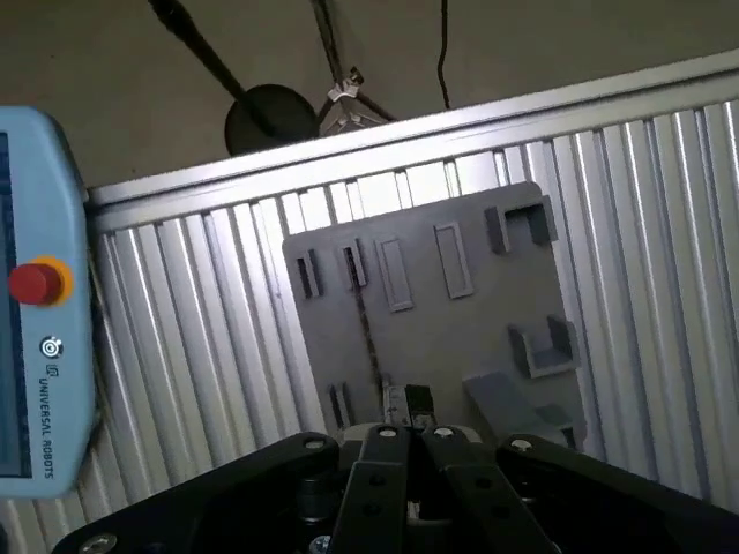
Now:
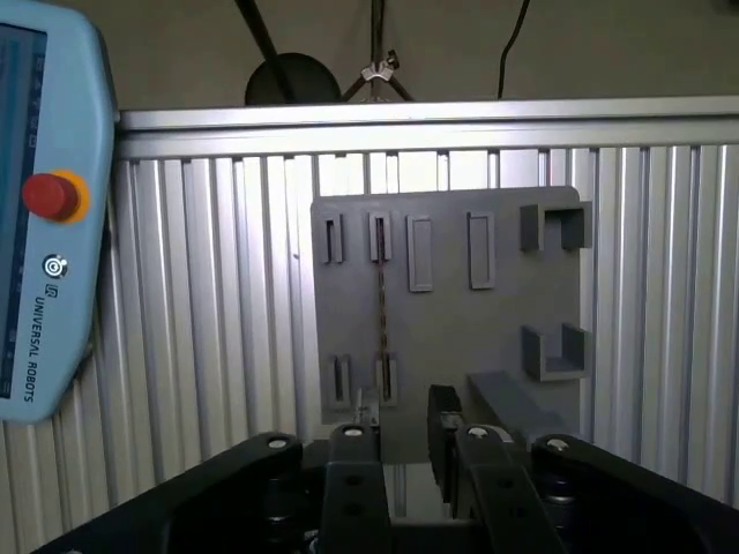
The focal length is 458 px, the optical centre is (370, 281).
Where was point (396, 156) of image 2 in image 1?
[356, 182]
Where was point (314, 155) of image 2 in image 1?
[277, 196]
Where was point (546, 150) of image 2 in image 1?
[501, 150]
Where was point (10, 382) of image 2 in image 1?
[30, 462]
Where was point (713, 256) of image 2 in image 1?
[687, 224]
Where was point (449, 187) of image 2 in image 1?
[412, 203]
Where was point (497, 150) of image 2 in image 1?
[452, 159]
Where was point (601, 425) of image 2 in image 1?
[606, 411]
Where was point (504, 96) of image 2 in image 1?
[476, 87]
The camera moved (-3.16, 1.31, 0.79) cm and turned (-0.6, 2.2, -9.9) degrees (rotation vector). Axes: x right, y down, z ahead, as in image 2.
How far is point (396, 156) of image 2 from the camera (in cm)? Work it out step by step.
Match in image 1: (356, 182)
Lens distortion: small
Corrected for the turn = (356, 182) rotated by (0.6, -2.2, 9.9) degrees = (356, 174)
Shift in x = 356 - 396 = -40 px
Pixels from centre = 356 - 370 = -14 px
Depth = (focal length × move right - pixels from centre × move ahead) / shift = (458 × (-3.16) - (-14) × 0.79) / (-40) = (-1447.28 - (-11.06)) / (-40) = -1436.22 / (-40) = 35.9 cm
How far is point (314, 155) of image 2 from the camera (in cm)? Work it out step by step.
Match in image 1: (277, 196)
Lens distortion: small
Corrected for the turn = (277, 196) rotated by (0.6, -2.2, 9.9) degrees = (275, 174)
Shift in x = 275 - 314 = -39 px
Pixels from centre = 275 - 370 = -95 px
Depth = (focal length × move right - pixels from centre × move ahead) / shift = (458 × (-3.16) - (-95) × 0.79) / (-39) = (-1447.28 - (-75.05)) / (-39) = -1372.23 / (-39) = 35.2 cm
